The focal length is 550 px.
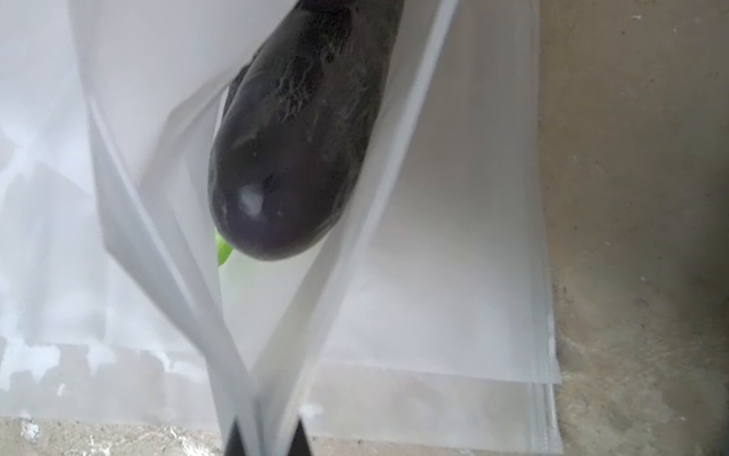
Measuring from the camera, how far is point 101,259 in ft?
0.830

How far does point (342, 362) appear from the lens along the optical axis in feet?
0.844

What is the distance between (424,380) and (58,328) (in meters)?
0.171

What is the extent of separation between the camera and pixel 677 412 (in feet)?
0.866

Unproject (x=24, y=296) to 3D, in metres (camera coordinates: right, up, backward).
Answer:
(-0.166, -0.032, -0.252)

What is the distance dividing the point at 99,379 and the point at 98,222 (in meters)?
0.068

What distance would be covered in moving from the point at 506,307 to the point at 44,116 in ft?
0.763

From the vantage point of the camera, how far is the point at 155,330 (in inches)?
10.01

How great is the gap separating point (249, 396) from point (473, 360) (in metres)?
0.172

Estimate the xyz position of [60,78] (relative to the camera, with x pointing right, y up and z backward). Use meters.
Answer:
(-0.155, 0.070, -0.250)

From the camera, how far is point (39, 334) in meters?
0.253

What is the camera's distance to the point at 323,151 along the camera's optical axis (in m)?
0.145

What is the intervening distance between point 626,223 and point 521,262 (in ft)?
0.154

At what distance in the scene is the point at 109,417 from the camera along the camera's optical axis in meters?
0.255

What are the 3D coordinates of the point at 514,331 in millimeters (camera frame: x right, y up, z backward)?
(58, -37, -254)

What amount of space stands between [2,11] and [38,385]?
0.178 m

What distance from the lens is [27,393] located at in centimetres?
25.3

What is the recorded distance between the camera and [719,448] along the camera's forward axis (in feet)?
0.871
